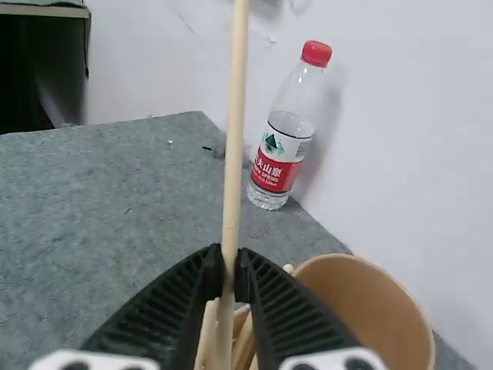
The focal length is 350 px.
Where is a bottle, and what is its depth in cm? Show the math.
Position in the image: (293, 119)
Endpoints: (258, 205), (324, 44)
Size in the image = sqrt((324 - 258)^2 + (205 - 44)^2) = 174 px
Real size: about 22.0 cm
Distance = focal length * real size / size in the image = 350 * 22.0 / 174 = 44.3 cm
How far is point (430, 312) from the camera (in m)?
0.405
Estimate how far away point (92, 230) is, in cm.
40.2
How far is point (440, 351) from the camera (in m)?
0.384
